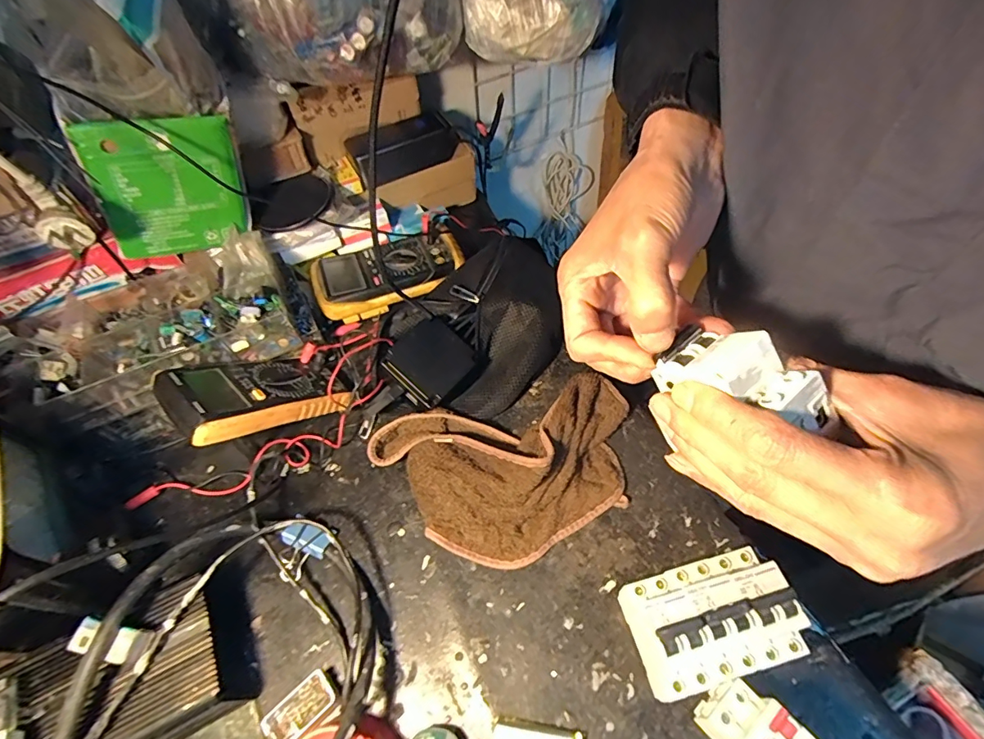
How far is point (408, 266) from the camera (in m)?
0.58
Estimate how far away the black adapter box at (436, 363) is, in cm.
48.5
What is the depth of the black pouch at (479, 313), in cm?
52.9
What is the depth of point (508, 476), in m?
0.41
